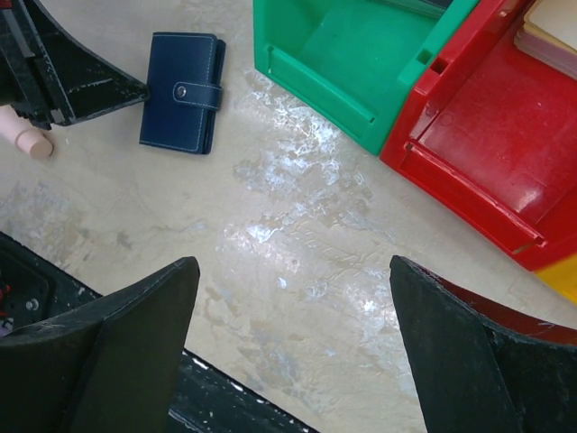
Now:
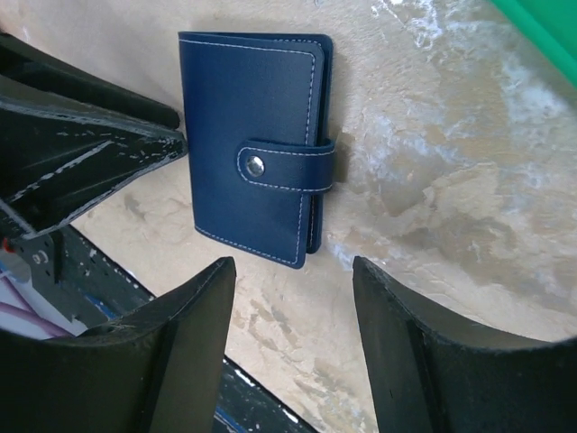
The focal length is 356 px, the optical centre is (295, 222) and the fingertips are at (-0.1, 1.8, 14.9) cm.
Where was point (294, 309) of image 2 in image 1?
[234, 283]
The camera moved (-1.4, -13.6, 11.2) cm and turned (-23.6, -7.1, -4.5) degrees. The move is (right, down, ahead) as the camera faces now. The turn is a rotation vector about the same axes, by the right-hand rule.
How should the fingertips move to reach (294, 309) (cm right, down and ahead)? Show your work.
Match in image 1: (234, 283)
Lens distortion: small
Corrected for the turn = (234, 283) rotated by (23.6, 7.1, 4.5) degrees = (280, 131)
Parallax in y = 131 − 309 = -178 px
Pixels from centre = 131 − 222 = -91 px
Depth = (focal length × move down − pixels from centre × move ahead) / parallax = (356 × (-13.6) − (-91) × 11.2) / (-178) = (-4841.6 − (-1019.2)) / (-178) = -3822.4 / (-178) = 21.5 cm
Right of the camera = (x − centre x) × depth / focal length = (294 − 295) × 21.5 / 356 = -0.1 cm
Down from the camera = (y − centre y) × depth / focal length = (309 − 222) × 21.5 / 356 = 5.3 cm
From the fingertips = (right, down, depth) − fingertips = (-0.1, 5.3, 21.5) − (-0.1, 1.8, 14.9) = (0.0, 3.5, 6.6) cm
Is that point where the fingertips would close? no
